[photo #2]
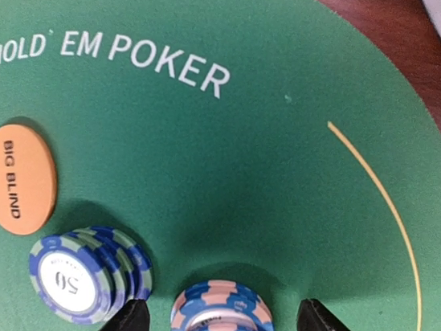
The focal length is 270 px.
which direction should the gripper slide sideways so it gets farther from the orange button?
right
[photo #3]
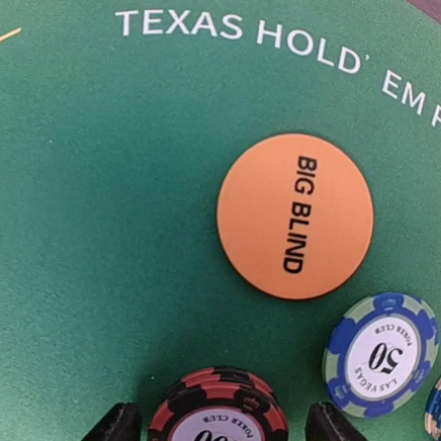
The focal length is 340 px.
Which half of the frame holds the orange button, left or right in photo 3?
right
